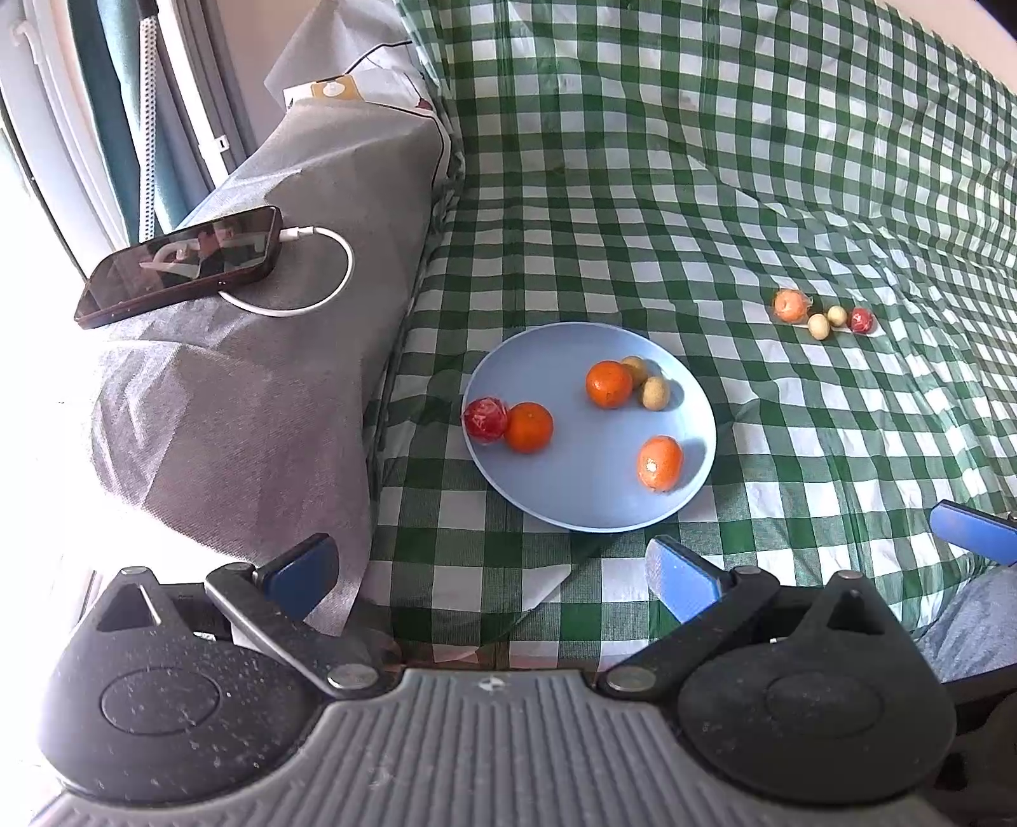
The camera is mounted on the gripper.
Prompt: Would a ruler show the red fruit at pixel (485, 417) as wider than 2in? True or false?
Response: False.

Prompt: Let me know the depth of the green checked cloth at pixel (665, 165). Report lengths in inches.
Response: It's 22.1in away.

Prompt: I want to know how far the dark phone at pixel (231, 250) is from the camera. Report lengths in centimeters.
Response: Roughly 25.1cm.

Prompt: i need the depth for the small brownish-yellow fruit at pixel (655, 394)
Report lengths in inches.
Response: I'd estimate 14.4in.

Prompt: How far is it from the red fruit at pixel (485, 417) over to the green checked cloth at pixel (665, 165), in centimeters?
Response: approx 49.1cm

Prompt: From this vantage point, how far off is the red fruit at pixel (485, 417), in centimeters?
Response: 33.1cm from the camera.

